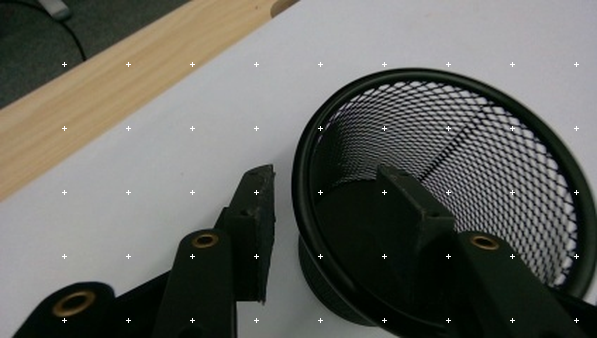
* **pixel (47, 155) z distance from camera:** 9.1 inches.
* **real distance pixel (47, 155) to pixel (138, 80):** 3.5 inches.
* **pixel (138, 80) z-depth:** 10.1 inches.
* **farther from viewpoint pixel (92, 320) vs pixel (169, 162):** Pixel (169, 162).
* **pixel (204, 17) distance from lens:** 11.4 inches.
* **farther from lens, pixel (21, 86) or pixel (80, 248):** Pixel (21, 86).
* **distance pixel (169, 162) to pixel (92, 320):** 6.8 inches.
